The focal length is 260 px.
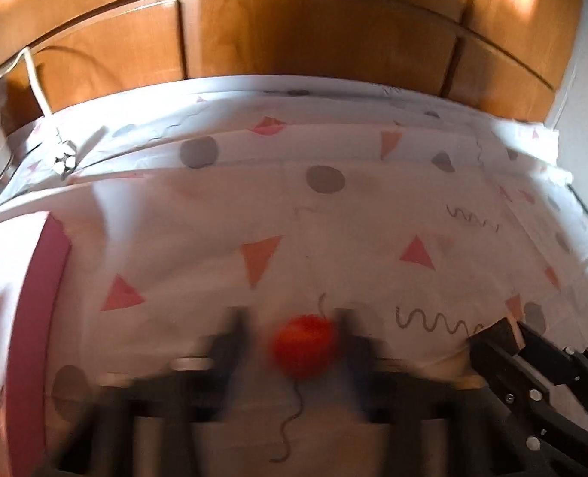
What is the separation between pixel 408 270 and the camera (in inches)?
5.98

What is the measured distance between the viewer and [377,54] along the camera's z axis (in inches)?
11.19

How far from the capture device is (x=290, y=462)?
0.263 ft

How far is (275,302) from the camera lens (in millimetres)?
131

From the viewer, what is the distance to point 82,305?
11.0cm

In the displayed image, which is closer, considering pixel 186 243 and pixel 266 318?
pixel 266 318

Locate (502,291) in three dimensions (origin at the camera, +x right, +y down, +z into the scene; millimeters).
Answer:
(154, 37, 147)

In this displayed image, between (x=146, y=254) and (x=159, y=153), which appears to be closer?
(x=146, y=254)

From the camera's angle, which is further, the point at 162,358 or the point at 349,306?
the point at 349,306

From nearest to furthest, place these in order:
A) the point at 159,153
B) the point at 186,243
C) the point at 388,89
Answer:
the point at 186,243 → the point at 159,153 → the point at 388,89

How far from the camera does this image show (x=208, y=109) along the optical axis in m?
0.251

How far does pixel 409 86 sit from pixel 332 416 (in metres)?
0.416

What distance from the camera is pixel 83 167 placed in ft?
0.628

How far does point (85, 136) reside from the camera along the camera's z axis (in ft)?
0.751

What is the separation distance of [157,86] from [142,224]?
212 millimetres

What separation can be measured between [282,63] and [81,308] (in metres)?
0.333

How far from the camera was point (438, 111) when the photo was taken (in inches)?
12.56

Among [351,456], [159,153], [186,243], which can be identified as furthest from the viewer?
[159,153]

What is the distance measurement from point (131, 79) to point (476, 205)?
42.4 centimetres

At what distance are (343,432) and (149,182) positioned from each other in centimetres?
19.5

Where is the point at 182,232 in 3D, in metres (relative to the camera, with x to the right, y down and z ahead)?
(-0.068, -0.004, 0.151)

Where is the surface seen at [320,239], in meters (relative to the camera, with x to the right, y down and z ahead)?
(0.016, 0.000, 0.160)

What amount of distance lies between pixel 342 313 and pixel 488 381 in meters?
0.088
